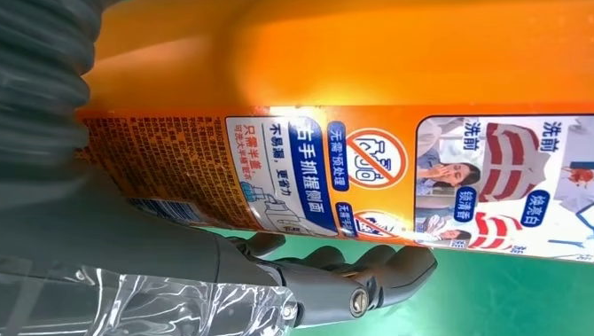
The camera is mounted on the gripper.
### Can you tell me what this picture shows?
A dark robotic hand is next to a large orange container with a printed label in Chinese, above a green surface.

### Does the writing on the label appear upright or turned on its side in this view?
Much of the writing appears turned on its side.

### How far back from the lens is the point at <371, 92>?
9.6 centimeters

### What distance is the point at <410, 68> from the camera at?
9.3 centimeters

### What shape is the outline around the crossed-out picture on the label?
It is a circle.

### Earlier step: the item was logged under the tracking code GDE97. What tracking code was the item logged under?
GDE97

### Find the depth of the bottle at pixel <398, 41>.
9.4 centimeters

